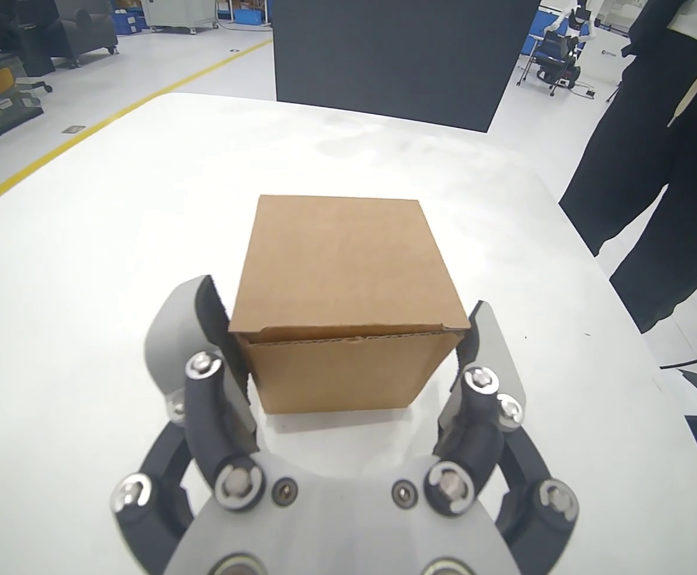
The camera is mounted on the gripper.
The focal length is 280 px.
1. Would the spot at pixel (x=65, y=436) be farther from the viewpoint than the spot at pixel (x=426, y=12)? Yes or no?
no
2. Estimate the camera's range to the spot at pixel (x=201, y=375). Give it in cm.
approx. 8.1 centimeters
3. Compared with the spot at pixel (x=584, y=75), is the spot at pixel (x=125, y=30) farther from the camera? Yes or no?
no
